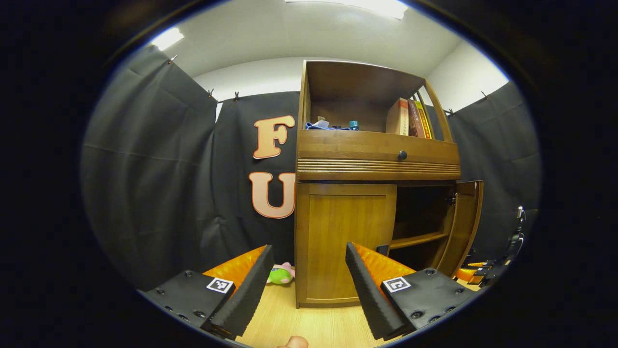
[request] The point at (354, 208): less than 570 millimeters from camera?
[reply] yes
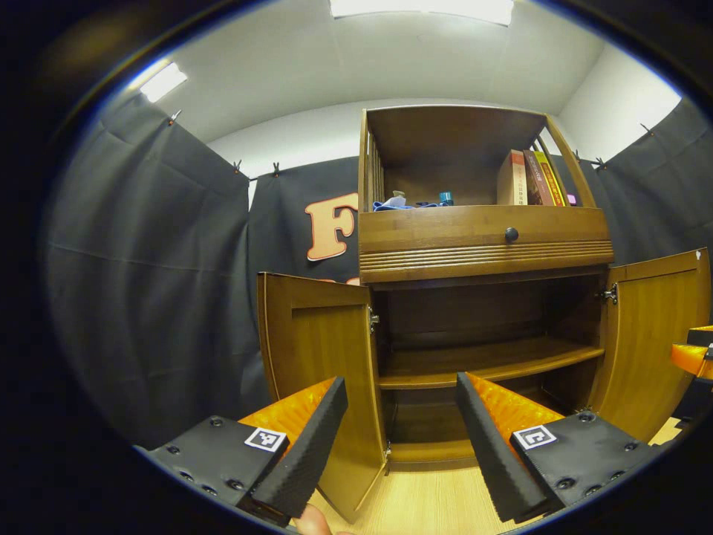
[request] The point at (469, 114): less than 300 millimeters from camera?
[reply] no
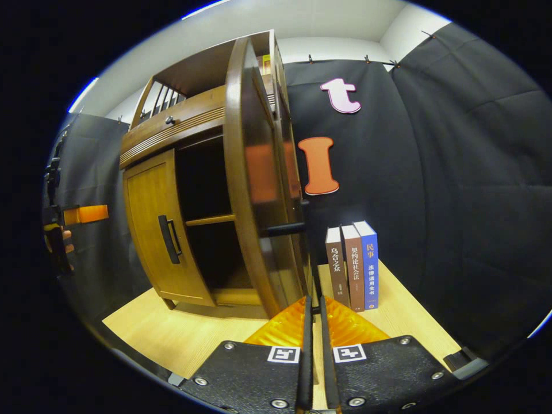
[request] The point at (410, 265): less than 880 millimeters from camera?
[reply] yes
